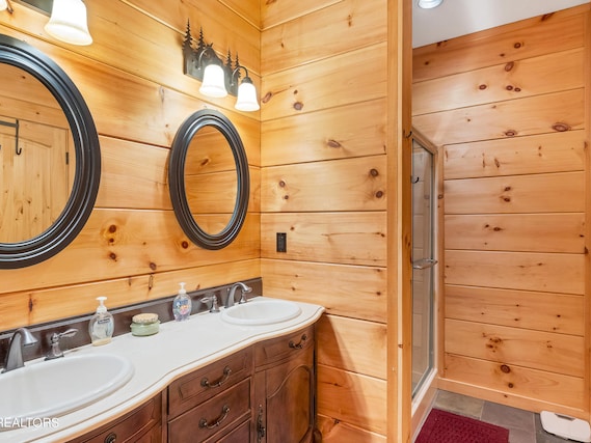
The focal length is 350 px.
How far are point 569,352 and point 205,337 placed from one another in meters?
2.31

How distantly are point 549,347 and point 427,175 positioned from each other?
1.37m

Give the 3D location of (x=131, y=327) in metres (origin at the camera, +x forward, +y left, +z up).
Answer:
(1.32, 0.62, -0.40)

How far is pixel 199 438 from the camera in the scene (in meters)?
1.08

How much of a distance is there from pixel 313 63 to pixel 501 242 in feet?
5.76

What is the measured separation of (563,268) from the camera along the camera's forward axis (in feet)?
7.31

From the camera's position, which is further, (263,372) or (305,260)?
(305,260)

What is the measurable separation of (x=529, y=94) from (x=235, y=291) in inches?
90.1

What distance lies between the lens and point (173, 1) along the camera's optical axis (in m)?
1.52

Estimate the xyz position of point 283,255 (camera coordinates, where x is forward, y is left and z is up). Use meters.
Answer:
(1.91, 0.07, -0.19)

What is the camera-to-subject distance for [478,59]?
8.22 ft

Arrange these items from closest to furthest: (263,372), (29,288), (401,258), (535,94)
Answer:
(29,288) → (263,372) → (401,258) → (535,94)

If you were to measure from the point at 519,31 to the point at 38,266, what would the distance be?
119 inches

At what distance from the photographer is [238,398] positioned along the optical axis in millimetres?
1219

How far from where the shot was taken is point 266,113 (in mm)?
1975

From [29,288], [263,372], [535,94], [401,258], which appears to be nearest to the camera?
[29,288]

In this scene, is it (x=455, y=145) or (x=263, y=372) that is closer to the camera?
(x=263, y=372)

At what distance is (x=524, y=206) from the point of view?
92.1 inches

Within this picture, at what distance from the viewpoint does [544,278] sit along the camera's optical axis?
229 centimetres

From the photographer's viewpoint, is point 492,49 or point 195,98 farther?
point 492,49

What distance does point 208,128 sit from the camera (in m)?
1.67

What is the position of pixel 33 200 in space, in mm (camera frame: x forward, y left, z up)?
(1112, 827, 66)

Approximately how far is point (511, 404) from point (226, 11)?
2990mm
